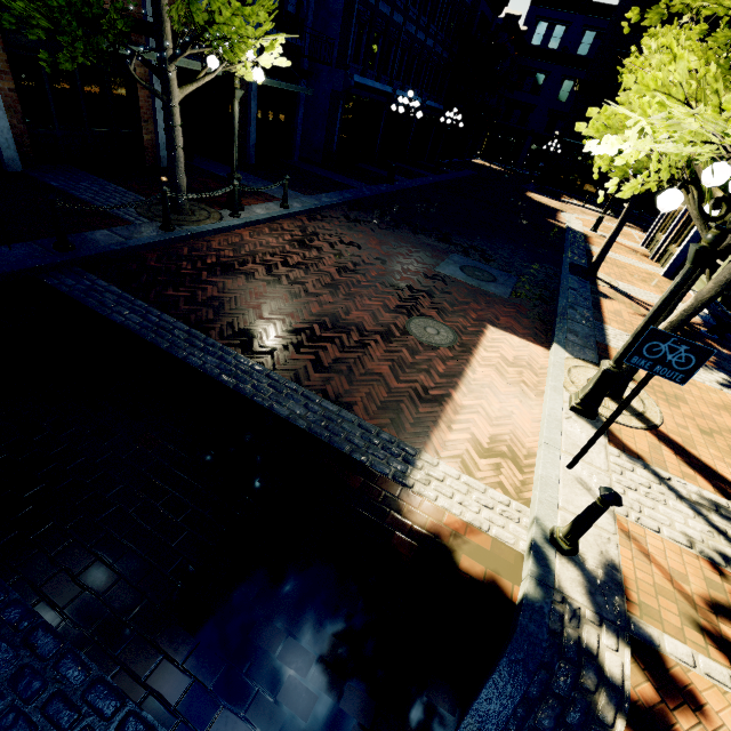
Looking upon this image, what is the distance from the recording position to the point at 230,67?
736cm

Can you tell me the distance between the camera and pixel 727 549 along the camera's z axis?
13.6ft

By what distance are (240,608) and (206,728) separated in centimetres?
66

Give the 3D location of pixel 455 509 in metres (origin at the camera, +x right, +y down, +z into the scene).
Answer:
(0.96, 1.55, 3.92)

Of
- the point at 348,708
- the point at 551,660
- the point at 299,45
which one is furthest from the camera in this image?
the point at 299,45

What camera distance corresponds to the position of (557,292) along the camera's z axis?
34.1ft

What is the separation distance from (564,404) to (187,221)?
8545 mm

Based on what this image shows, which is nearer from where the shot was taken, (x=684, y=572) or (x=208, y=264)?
(x=684, y=572)

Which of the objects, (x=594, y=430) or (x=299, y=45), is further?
(x=299, y=45)

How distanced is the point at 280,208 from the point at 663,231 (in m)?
19.0

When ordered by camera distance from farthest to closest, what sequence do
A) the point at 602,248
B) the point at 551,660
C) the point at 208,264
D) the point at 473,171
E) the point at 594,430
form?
the point at 473,171 → the point at 602,248 → the point at 208,264 → the point at 594,430 → the point at 551,660

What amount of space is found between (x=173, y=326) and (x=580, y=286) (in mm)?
11200

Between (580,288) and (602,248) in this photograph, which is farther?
(602,248)

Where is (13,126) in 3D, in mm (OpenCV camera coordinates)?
(-7916, -5376, 8211)

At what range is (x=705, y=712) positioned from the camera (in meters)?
2.84

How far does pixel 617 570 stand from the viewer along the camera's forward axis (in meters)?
3.62

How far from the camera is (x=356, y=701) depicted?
8.25 ft

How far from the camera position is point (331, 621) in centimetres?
285

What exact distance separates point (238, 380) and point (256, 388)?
10.8 inches

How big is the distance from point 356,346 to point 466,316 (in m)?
3.08

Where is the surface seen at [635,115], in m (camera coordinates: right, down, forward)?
(2.91, -2.69, 3.94)

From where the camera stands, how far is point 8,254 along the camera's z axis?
18.5ft

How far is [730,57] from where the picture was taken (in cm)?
960
